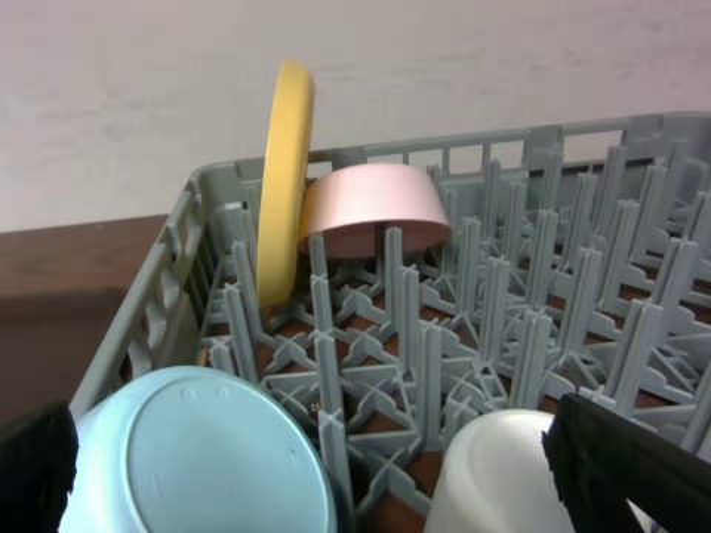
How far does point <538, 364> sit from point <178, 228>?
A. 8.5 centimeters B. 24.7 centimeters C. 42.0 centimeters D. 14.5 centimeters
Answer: B.
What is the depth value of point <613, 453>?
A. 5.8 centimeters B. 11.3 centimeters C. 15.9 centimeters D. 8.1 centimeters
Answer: D.
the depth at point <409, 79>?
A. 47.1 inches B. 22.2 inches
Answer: B.
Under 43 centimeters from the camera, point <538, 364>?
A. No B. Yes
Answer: B.
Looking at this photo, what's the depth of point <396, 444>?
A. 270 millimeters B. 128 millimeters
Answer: A.
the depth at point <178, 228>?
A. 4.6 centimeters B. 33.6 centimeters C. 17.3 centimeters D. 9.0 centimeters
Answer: B.
